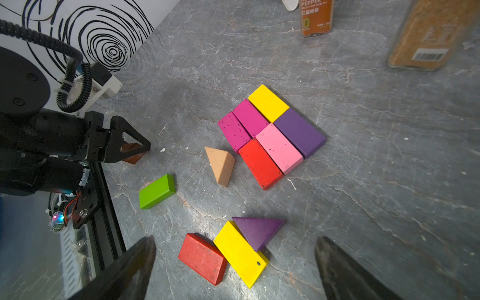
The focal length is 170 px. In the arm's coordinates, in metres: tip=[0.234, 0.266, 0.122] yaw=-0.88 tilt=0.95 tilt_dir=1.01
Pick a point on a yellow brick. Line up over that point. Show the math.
Yellow brick: pixel (240, 255)
Spot straight below the gripper: (271, 239)
Gap right in the image ≈ -0.038 m
Gap up in the image ≈ -0.016 m
Image right, in the arm's axes = (cos(yaw), sin(yaw)) = (cos(-0.88), sin(-0.88)) = (0.637, -0.771)
Image up, in the arm's axes = (-sin(yaw), cos(yaw)) = (0.771, 0.637)
Move = gap right * image right + gap up * image up = -0.038 * (0.637, -0.771) + (-0.016) * (0.771, 0.637) = (-0.037, 0.019) m
Target = tip + move = (0.234, 0.266) + (-0.037, 0.019) = (0.197, 0.285) m
Distance to move = sqrt((-0.037)^2 + 0.019^2) = 0.042 m
Lined up already (within 0.02 m)? 0.042 >= 0.02, so no
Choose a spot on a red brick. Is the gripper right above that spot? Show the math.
Red brick: pixel (202, 258)
Spot straight below the gripper: (271, 239)
Gap right in the image ≈ -0.086 m
Gap up in the image ≈ -0.021 m
Image right, in the arm's axes = (cos(yaw), sin(yaw)) = (cos(-0.88), sin(-0.88)) = (0.637, -0.771)
Image up, in the arm's axes = (-sin(yaw), cos(yaw)) = (0.771, 0.637)
Move = gap right * image right + gap up * image up = -0.086 * (0.637, -0.771) + (-0.021) * (0.771, 0.637) = (-0.071, 0.053) m
Target = tip + move = (0.234, 0.266) + (-0.071, 0.053) = (0.163, 0.319) m
Distance to move = sqrt((-0.071)^2 + 0.053^2) = 0.089 m
Lined up (within 0.02 m)? 0.089 >= 0.02, so no
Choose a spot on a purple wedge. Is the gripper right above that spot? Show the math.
Purple wedge: pixel (257, 231)
Spot straight below the gripper: (271, 239)
Gap right in the image ≈ -0.013 m
Gap up in the image ≈ 0.007 m
Image right, in the arm's axes = (cos(yaw), sin(yaw)) = (cos(-0.88), sin(-0.88)) = (0.637, -0.771)
Image up, in the arm's axes = (-sin(yaw), cos(yaw)) = (0.771, 0.637)
Move = gap right * image right + gap up * image up = -0.013 * (0.637, -0.771) + 0.007 * (0.771, 0.637) = (-0.003, 0.014) m
Target = tip + move = (0.234, 0.266) + (-0.003, 0.014) = (0.231, 0.280) m
Distance to move = sqrt((-0.003)^2 + 0.014^2) = 0.014 m
Lined up (within 0.02 m)? 0.014 < 0.02, so yes
